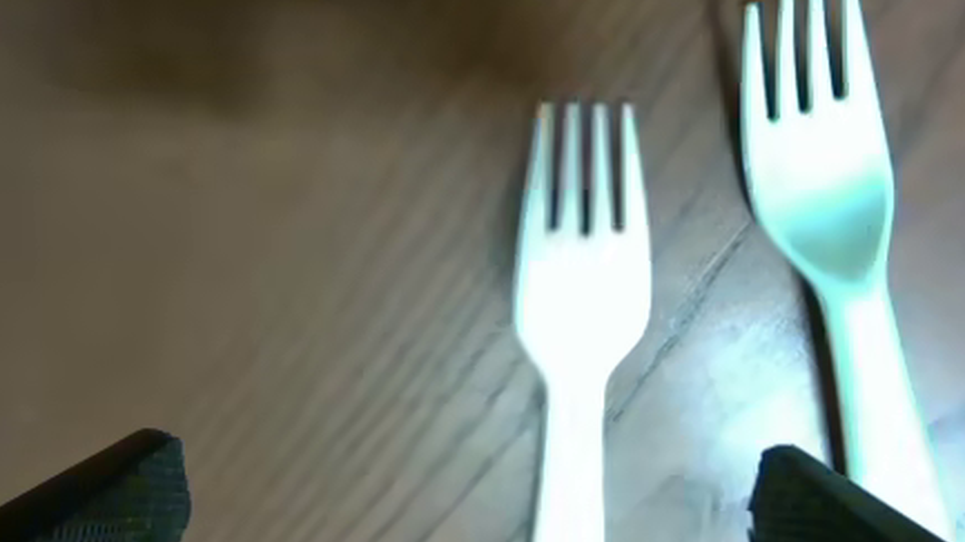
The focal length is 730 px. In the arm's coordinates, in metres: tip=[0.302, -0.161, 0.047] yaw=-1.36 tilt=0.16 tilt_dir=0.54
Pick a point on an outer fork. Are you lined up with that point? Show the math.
Outer fork: pixel (836, 215)
Where the gripper would land: (479, 314)
Gap right in the image ≈ 0.068 m
Gap up in the image ≈ 0.025 m
Image right, in the arm's axes = (cos(yaw), sin(yaw)) = (cos(-1.36), sin(-1.36)) = (0.209, -0.978)
Image up, in the arm's axes = (-sin(yaw), cos(yaw)) = (0.978, 0.209)
Move = gap right * image right + gap up * image up = 0.068 * (0.209, -0.978) + 0.025 * (0.978, 0.209) = (0.039, -0.061) m
New position = tip + move = (0.302, -0.161) + (0.039, -0.061) = (0.341, -0.222) m
Length of the move = sqrt(0.039^2 + (-0.061)^2) = 0.072 m
Lined up (within 0.02 m)? 0.072 >= 0.02, so no
